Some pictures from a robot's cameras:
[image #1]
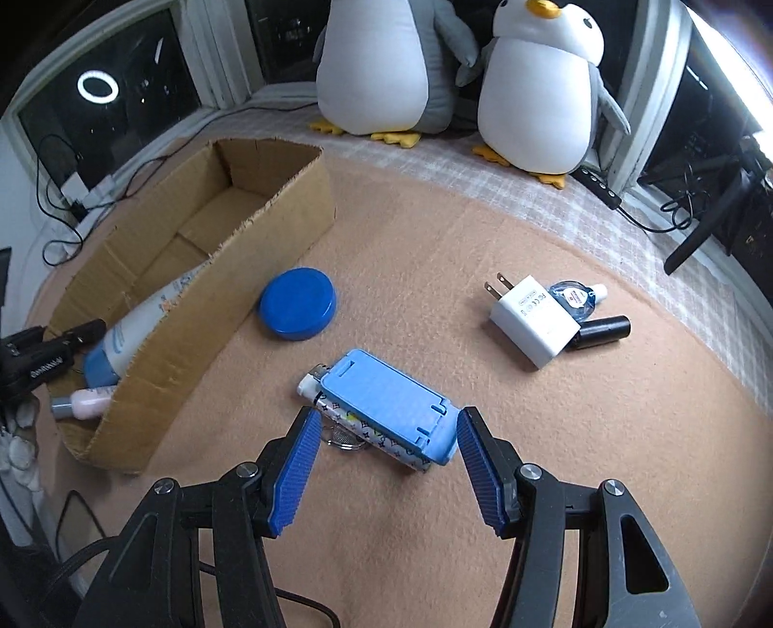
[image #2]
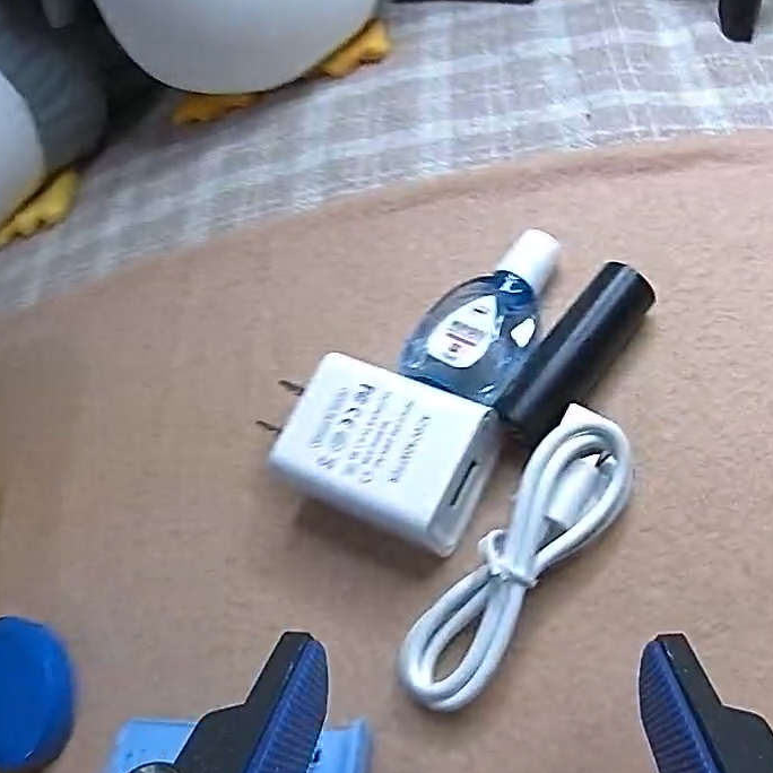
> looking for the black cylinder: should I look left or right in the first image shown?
right
